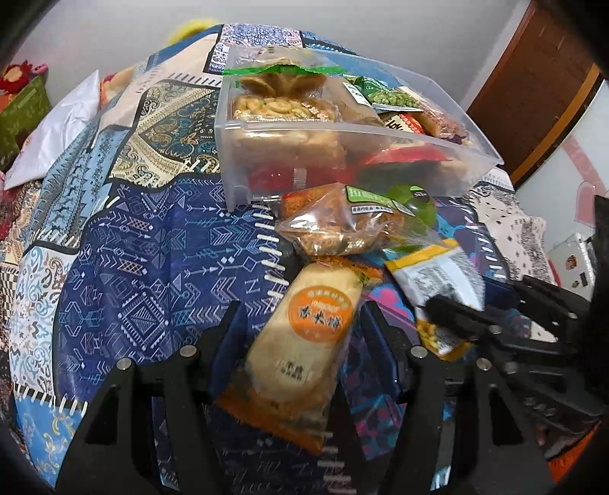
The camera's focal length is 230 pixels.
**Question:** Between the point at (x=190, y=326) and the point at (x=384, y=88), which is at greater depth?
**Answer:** the point at (x=384, y=88)

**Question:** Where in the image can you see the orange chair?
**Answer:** I can't tell, because I don't see any orange chair.

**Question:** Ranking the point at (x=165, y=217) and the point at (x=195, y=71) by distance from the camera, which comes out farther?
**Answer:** Farther: the point at (x=195, y=71)

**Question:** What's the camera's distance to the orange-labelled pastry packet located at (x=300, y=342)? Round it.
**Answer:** Depth: 10 cm.

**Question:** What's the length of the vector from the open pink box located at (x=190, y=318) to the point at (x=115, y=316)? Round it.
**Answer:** I can't see the open pink box here.

